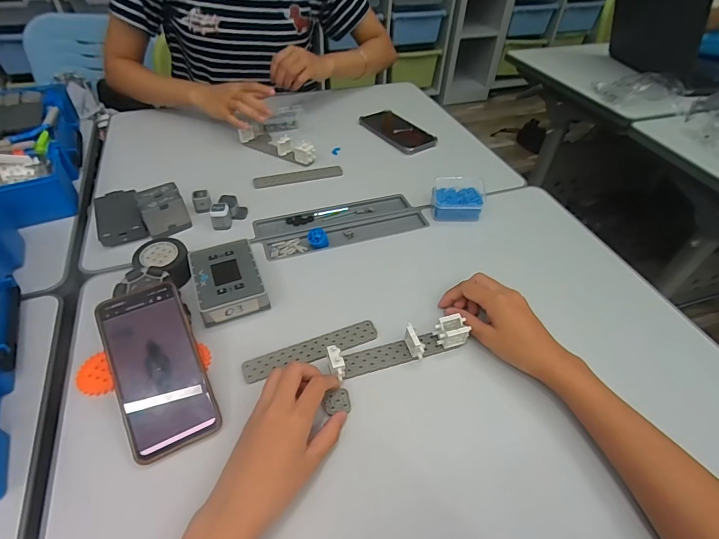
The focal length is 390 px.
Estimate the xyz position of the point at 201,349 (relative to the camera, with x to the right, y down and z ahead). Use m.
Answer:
(-0.170, 0.087, 0.421)

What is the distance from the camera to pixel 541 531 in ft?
1.03

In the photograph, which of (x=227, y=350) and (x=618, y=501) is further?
(x=227, y=350)

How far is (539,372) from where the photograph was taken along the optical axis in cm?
38.2

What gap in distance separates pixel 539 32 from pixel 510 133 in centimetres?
61.1

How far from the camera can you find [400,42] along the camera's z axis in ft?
6.54

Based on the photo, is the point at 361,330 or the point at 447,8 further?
the point at 447,8

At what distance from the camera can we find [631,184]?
4.197ft

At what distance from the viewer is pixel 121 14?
28.74 inches

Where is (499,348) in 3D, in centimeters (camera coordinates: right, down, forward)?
(14.6, 8.3, 40.7)

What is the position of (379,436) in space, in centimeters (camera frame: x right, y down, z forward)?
(1.9, 15.9, 36.9)

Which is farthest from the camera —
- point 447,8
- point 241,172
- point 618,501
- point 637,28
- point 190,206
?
point 447,8

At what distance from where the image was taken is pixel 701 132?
78.3 centimetres

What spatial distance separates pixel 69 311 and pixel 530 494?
519mm

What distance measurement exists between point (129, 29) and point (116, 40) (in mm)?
33

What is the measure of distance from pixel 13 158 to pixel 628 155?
1.53 meters

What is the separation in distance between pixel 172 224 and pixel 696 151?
979 millimetres

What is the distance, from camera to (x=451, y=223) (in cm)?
58.2

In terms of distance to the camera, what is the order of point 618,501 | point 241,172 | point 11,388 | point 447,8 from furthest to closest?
point 447,8 → point 241,172 → point 11,388 → point 618,501

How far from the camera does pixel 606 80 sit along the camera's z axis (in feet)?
3.12

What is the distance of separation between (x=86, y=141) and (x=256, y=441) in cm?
69.6

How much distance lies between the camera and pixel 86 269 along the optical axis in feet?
1.66

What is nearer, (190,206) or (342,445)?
(342,445)
